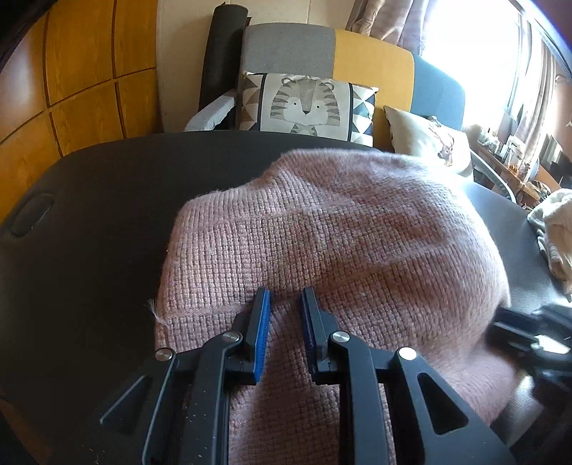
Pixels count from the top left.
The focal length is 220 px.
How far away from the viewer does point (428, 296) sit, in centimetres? 10.3 centimetres or so.
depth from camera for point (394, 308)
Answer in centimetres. About 10.4 centimetres.
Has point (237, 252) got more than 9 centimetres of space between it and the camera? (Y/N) Y
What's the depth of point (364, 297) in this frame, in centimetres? Depth: 11.1 centimetres.
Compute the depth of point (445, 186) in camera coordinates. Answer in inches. About 6.1 inches from the camera.
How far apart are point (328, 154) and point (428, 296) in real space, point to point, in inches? That's roughly 6.0 inches.
